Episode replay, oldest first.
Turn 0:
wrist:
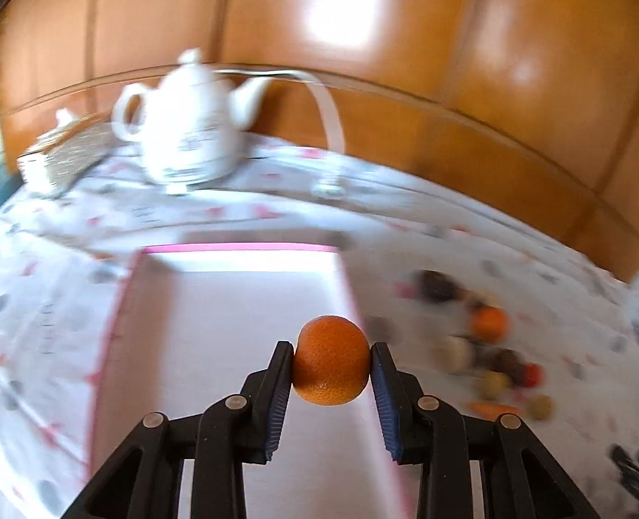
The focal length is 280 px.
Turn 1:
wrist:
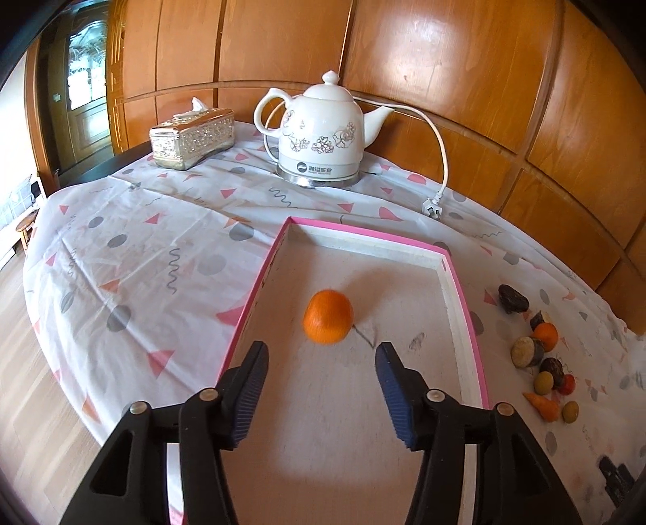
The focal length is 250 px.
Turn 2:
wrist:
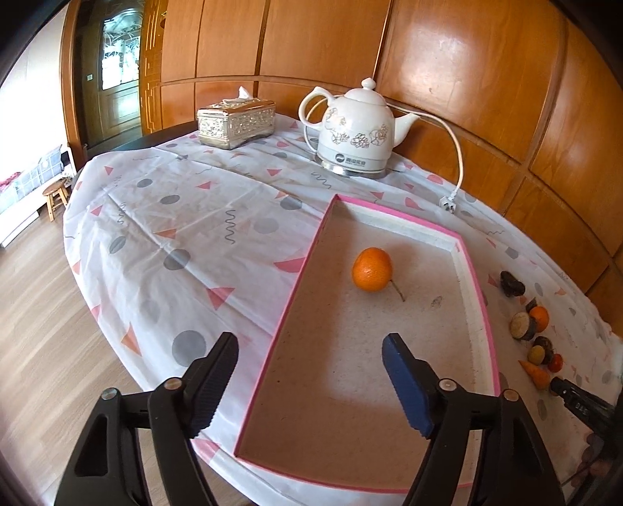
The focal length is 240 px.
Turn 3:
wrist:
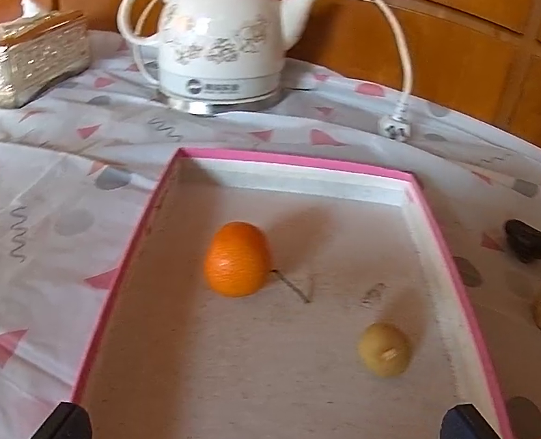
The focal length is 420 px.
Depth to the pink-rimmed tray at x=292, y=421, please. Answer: Estimated at 17.7cm.
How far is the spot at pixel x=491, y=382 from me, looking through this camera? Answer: It's about 17.0cm away.
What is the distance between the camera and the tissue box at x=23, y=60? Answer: Somewhere near 45.4cm.
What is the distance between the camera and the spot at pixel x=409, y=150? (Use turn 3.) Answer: The spot at pixel x=409, y=150 sits about 39.2cm away.
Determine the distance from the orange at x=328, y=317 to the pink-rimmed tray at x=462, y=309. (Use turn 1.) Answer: Close to 13.4cm.
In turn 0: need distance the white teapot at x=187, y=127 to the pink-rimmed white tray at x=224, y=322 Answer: About 24.9cm.
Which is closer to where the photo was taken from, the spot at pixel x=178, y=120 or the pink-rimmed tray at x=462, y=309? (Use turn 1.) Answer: The closer one is the pink-rimmed tray at x=462, y=309.
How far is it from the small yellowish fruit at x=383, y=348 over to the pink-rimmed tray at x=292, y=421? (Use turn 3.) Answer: Estimated: 5.8cm.
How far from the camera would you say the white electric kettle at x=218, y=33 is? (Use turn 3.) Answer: About 40.9cm.
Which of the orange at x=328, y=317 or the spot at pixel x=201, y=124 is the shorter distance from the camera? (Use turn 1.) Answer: It looks like the orange at x=328, y=317 is nearer.
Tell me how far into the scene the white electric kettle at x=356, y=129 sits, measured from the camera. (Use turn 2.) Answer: 36.0cm, roughly.
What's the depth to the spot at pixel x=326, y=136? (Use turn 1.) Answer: 32.7cm, roughly.
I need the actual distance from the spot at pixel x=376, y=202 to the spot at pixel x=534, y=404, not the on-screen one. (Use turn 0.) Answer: Around 33.7cm, point to point.
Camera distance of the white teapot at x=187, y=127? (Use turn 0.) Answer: 29.5cm, roughly.
